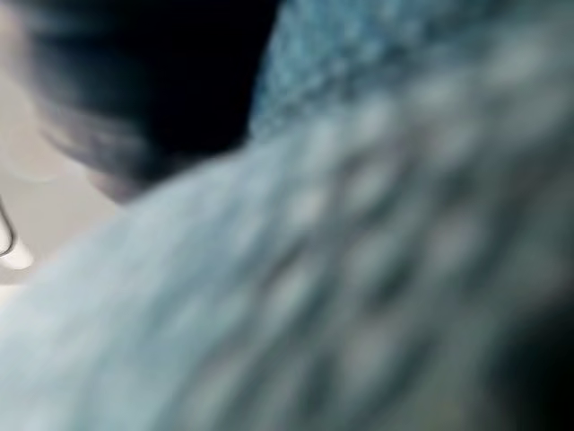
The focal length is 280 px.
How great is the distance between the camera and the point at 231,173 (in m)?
0.06

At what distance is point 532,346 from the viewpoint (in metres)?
0.03

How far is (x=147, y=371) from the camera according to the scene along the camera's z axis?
3.6 cm

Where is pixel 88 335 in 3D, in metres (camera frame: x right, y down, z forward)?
(-0.028, 0.016, 0.042)

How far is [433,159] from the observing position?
0.116 ft

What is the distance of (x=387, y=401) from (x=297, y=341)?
0.058ft

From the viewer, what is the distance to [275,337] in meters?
0.04

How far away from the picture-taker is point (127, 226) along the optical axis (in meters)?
0.05

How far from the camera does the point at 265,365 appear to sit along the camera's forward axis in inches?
1.34

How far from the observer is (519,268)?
2.9 centimetres

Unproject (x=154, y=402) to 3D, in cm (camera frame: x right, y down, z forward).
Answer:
(-1.4, 2.1, 3.4)

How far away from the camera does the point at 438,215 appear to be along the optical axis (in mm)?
33

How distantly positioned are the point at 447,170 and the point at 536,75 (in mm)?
16

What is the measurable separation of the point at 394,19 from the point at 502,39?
0.01 m

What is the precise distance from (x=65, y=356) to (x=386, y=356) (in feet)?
0.15

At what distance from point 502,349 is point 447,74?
0.03 meters

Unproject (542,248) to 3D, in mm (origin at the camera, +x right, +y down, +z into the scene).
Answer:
(29, 2, 30)

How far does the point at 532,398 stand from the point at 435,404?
0.052ft
